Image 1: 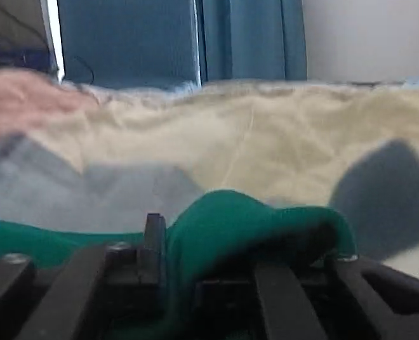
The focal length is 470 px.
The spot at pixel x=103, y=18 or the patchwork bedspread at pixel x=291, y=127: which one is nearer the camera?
patchwork bedspread at pixel x=291, y=127
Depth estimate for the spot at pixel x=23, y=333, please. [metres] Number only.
0.06
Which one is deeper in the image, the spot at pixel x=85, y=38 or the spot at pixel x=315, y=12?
spot at pixel x=315, y=12
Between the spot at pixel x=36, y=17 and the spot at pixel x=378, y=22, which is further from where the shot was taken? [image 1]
spot at pixel x=378, y=22
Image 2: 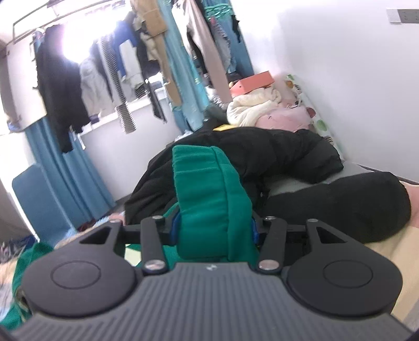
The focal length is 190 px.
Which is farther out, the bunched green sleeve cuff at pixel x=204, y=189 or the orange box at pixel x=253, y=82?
orange box
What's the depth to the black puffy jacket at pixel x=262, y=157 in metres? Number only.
0.43
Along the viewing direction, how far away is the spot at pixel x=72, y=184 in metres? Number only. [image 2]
1.66
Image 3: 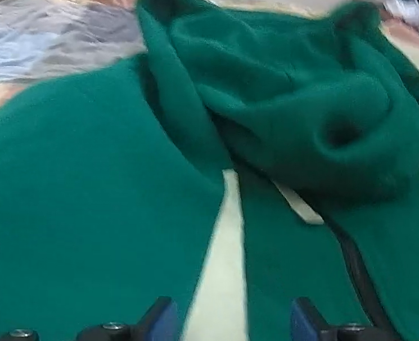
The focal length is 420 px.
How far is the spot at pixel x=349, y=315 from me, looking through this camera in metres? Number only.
0.23
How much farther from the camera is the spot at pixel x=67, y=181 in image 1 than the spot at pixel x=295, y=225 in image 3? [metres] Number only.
0.09
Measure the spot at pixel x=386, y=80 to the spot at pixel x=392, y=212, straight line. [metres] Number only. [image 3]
0.17
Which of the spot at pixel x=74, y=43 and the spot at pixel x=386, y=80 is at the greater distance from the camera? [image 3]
spot at pixel x=74, y=43
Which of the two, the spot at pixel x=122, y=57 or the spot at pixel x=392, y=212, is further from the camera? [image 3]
spot at pixel x=122, y=57
